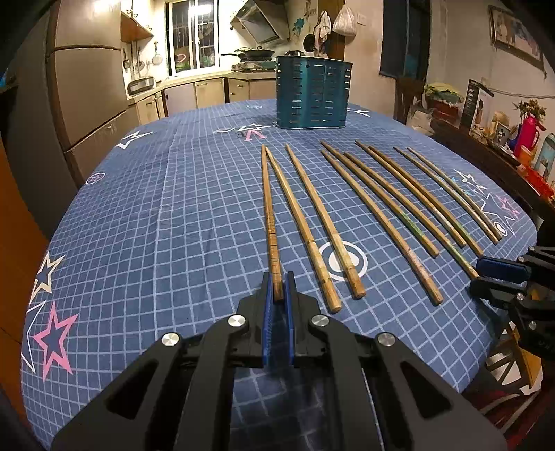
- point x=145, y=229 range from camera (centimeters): 16.5
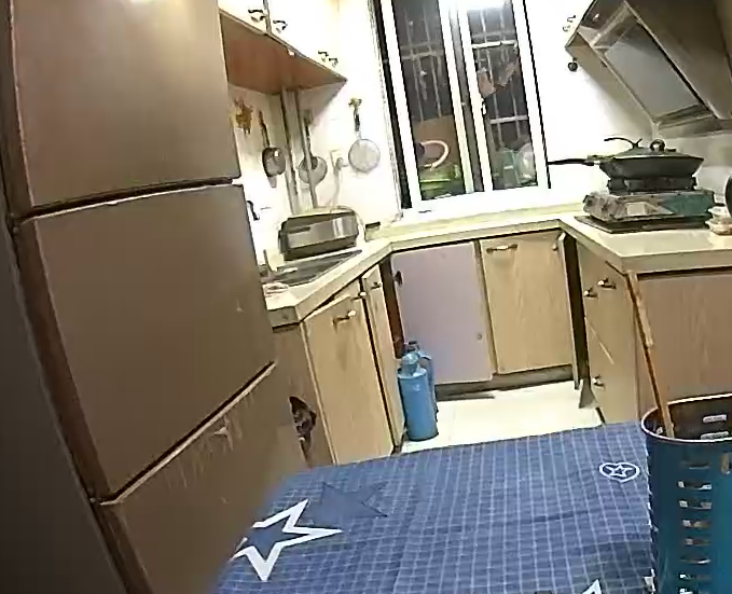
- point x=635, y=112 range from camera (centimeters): 301.9
